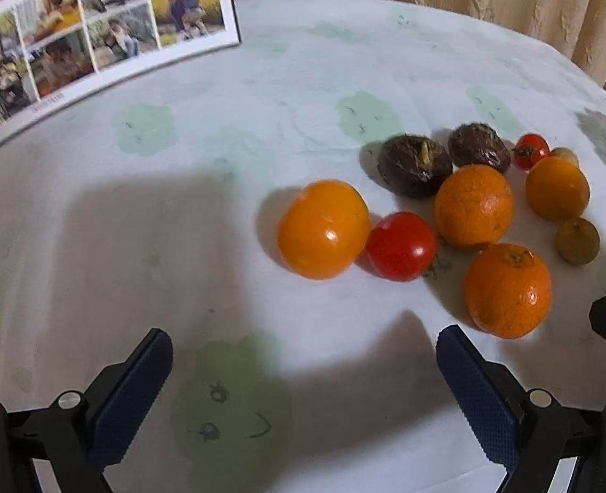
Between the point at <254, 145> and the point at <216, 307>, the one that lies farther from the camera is the point at <254, 145>.
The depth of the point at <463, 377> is 0.088 metres.
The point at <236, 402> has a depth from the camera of 0.104 metres.
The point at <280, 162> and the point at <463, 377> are 0.138 metres apart.
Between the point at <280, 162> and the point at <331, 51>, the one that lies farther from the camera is the point at <331, 51>.
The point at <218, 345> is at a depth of 0.116 metres.
